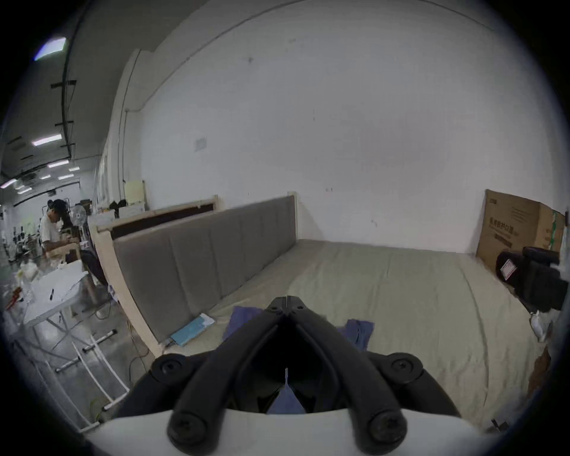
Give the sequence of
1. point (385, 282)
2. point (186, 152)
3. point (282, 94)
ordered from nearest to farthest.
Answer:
1. point (385, 282)
2. point (282, 94)
3. point (186, 152)

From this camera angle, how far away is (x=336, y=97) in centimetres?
93.4

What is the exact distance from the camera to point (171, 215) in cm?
118.2

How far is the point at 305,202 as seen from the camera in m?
1.27

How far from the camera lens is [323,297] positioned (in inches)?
24.67

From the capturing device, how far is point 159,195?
2.19m

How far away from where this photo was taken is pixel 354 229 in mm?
1161

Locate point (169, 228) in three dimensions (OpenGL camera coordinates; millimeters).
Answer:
(-348, 1, -430)

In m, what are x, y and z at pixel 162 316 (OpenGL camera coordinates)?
(-0.390, -0.278, -0.399)

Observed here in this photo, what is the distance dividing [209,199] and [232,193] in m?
0.25

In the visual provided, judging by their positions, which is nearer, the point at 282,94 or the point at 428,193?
the point at 428,193

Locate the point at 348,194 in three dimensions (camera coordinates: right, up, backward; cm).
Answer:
(44.0, 23.8, -111.6)

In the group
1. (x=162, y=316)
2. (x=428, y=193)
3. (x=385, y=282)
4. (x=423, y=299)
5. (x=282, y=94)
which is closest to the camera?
(x=162, y=316)

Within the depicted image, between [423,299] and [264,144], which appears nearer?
[423,299]

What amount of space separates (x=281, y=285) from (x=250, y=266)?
0.18m

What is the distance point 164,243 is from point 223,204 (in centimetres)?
127.3

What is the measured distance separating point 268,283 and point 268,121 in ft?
3.99

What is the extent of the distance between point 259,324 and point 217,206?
1.72 metres

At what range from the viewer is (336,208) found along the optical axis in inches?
46.46

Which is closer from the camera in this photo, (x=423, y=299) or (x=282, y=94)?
(x=423, y=299)

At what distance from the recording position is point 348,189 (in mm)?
1105

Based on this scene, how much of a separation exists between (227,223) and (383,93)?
129.2cm

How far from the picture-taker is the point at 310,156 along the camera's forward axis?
3.784ft
